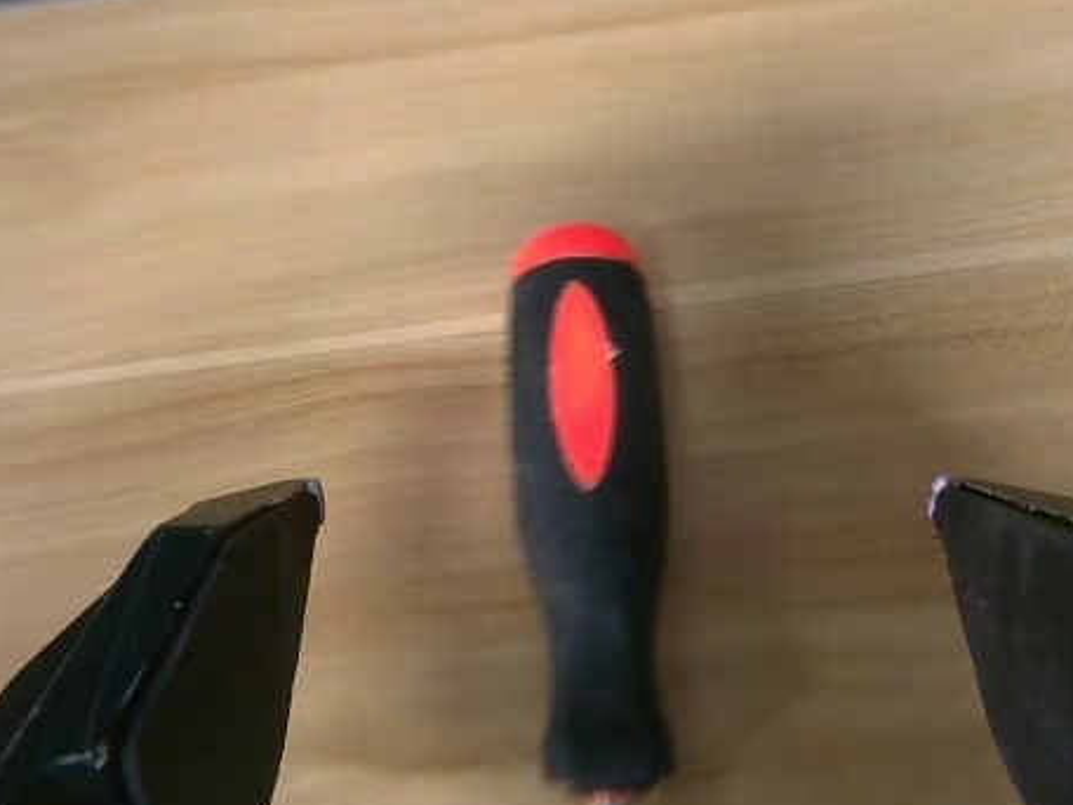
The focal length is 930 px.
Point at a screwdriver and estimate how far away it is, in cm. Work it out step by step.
Pixel: (584, 535)
Opposite edges: (537, 598), (656, 592)
Size in the image = √((656 - 537)² + (598 - 592)²) = 119 px
Real size ≈ 1.7 cm
Depth = focal length × real size / size in the image = 930 × 1.7 / 119 = 13.3 cm
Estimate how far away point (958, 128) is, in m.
0.172
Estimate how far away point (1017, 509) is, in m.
0.087
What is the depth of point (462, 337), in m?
0.167
